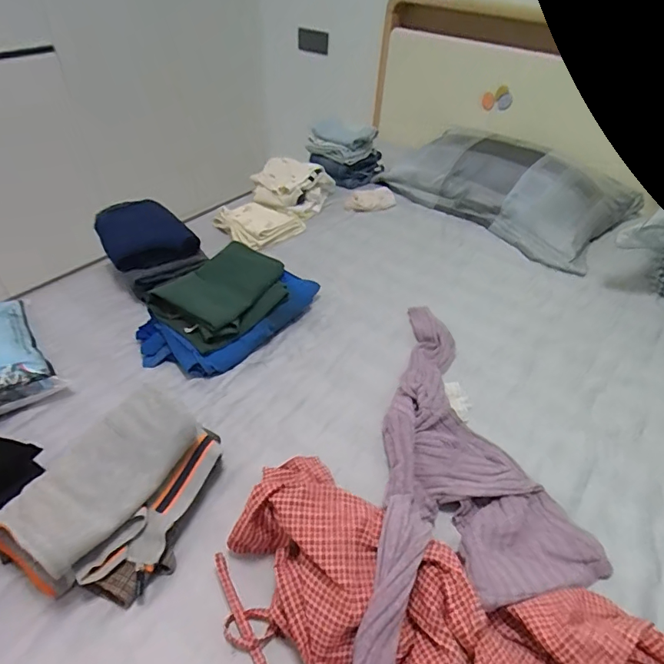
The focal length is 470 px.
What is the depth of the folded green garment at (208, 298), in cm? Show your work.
Edges: (171, 327), (280, 262)
Real size ~ 27.5 cm
Size in pixels = sqrt((280 - 171)**2 + (327 - 262)**2) = 127 px
Depth = focal length * real size / size in pixels = 470 * 27.5 / 127 = 101.8 cm
